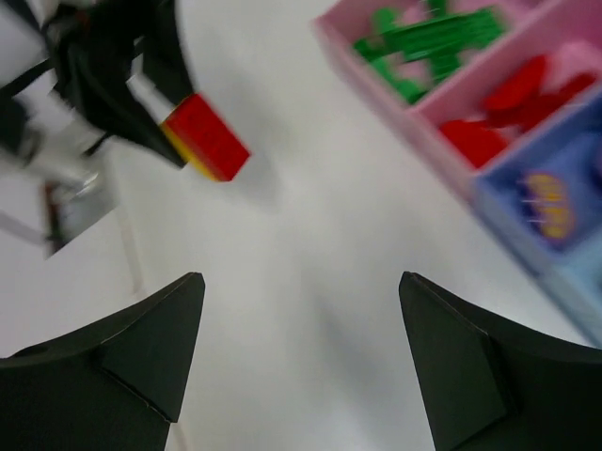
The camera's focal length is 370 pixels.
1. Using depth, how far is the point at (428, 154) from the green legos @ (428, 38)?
12.5 centimetres
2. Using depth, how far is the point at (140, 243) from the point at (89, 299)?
9.6 centimetres
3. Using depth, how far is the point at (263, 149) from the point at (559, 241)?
29.9 centimetres
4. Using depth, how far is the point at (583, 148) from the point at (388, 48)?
20.3 centimetres
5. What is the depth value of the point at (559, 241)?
25.5 centimetres
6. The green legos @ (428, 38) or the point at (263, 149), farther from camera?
The point at (263, 149)
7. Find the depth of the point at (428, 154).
32.5 centimetres
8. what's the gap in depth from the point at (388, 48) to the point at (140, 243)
7.8 centimetres
